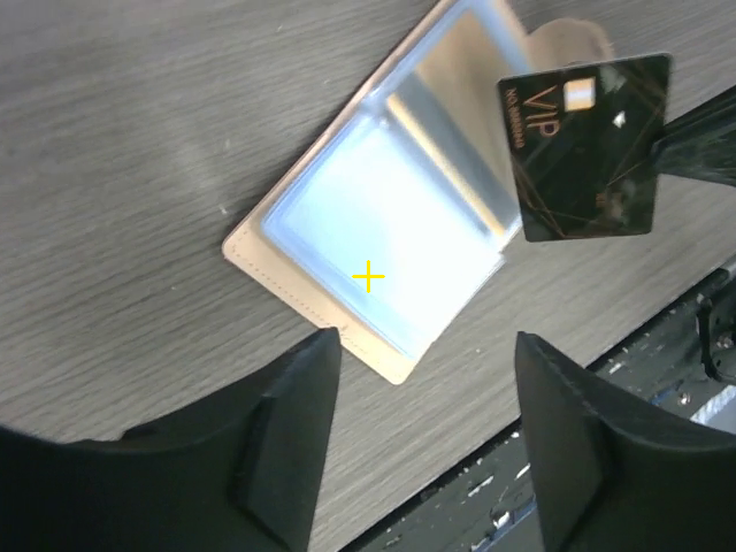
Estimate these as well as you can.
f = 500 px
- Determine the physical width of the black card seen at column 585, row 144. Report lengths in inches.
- approx. 1.9 inches
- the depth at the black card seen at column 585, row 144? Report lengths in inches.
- approx. 7.0 inches
